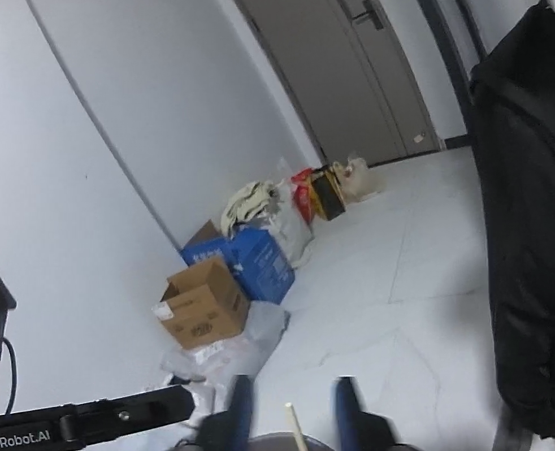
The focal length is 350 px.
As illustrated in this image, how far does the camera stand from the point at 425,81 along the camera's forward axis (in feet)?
6.29

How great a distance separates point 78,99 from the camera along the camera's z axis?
3.722ft

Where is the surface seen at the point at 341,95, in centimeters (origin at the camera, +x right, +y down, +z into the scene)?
(41.1, -89.3, 222.4)

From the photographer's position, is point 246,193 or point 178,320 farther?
point 246,193

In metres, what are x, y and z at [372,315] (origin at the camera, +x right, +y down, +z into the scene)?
(0.312, 0.289, 1.088)

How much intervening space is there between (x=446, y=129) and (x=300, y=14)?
3.941 feet

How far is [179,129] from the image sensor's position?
155.0 centimetres

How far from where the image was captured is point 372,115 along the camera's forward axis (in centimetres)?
221.1

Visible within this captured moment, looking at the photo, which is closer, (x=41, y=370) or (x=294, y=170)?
(x=41, y=370)

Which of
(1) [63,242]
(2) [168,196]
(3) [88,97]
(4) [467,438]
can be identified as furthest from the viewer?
(2) [168,196]

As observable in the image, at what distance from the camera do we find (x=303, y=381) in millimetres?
969

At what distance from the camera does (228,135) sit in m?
1.84

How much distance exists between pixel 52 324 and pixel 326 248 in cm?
120.0

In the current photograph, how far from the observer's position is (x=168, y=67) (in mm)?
1575

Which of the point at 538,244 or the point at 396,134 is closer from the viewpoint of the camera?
the point at 538,244

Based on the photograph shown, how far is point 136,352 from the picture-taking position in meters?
1.10

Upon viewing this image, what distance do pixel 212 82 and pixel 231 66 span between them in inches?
10.61

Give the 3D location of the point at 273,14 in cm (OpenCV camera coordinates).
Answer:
(-4.8, -145.7, 206.3)

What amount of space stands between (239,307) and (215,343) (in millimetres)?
151

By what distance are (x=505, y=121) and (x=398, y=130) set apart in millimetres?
2155

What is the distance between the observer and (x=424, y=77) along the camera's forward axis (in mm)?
1901

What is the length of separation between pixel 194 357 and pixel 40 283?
1.927 feet

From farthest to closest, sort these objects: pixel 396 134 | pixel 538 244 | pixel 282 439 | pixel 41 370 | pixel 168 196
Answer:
pixel 396 134, pixel 168 196, pixel 41 370, pixel 538 244, pixel 282 439
